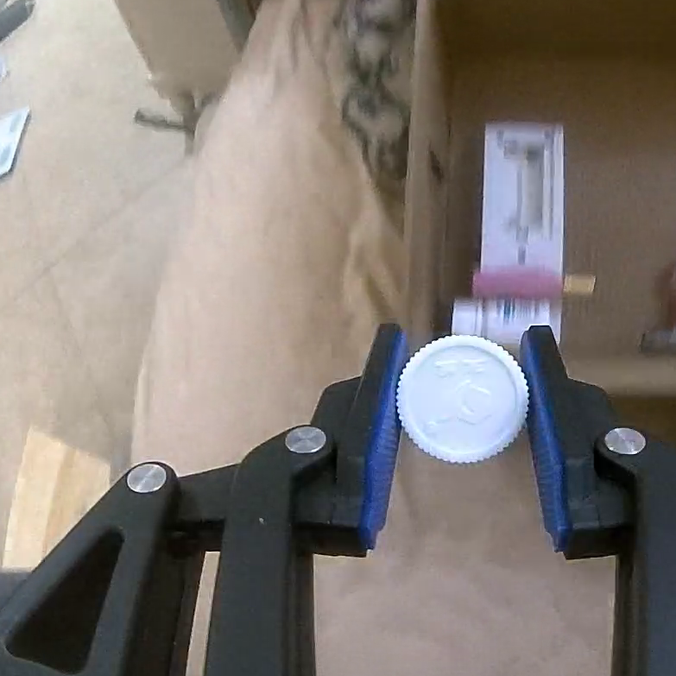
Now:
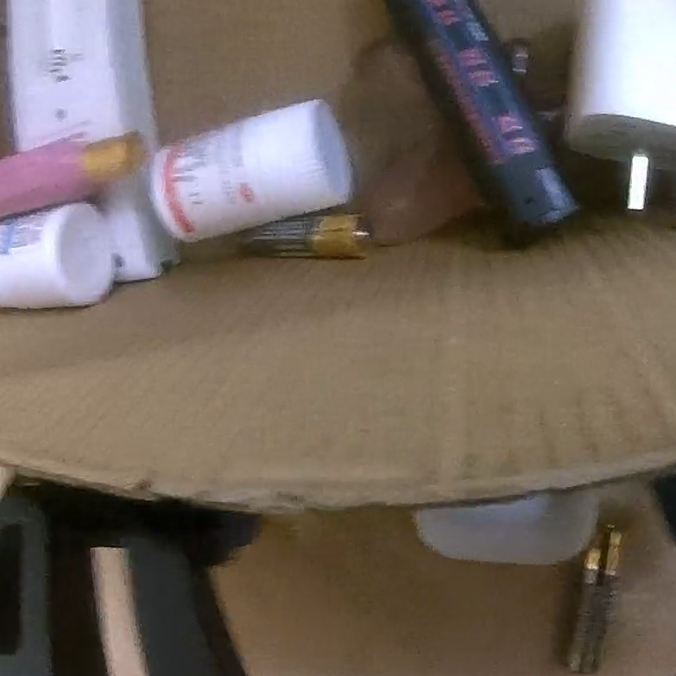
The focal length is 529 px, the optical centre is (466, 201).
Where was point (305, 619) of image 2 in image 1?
hidden
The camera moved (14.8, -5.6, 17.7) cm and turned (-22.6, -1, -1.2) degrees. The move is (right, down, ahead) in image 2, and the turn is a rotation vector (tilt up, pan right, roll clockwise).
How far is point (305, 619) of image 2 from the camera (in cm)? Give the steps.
In image 1: hidden, so can't triangulate
Estimated depth ≈ 12.2 cm
